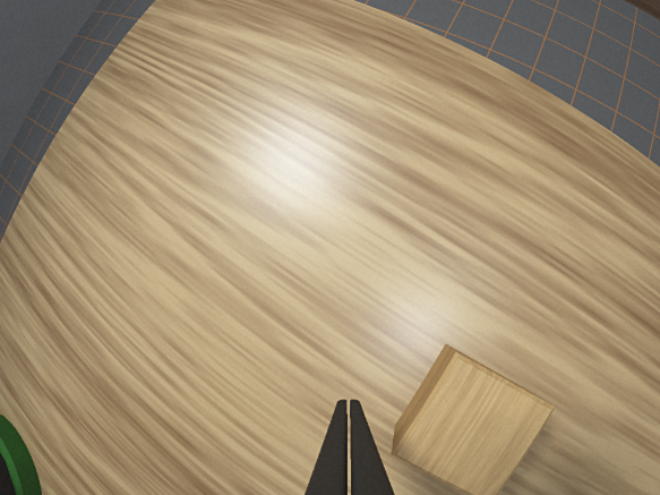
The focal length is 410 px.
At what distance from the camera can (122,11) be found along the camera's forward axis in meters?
0.241

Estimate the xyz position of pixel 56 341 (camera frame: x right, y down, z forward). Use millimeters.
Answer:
(-167, 57, 204)

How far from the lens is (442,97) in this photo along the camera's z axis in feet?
0.599

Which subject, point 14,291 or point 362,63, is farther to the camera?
point 14,291

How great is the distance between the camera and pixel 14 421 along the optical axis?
0.669 feet

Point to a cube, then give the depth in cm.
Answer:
[469,426], 11.9 cm

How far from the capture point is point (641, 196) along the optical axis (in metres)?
0.156

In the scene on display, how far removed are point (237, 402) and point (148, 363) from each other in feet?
0.173

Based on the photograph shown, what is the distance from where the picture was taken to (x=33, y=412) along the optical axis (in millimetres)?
201

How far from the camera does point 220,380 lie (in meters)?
0.181

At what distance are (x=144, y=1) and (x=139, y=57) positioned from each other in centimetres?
5.7

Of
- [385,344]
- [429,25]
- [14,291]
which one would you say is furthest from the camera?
[14,291]

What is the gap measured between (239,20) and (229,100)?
5.7cm

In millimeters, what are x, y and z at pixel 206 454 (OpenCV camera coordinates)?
(-61, 101, 176)

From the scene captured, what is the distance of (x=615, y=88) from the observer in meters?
0.166

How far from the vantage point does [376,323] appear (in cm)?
17.2

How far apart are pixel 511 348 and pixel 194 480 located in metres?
0.165
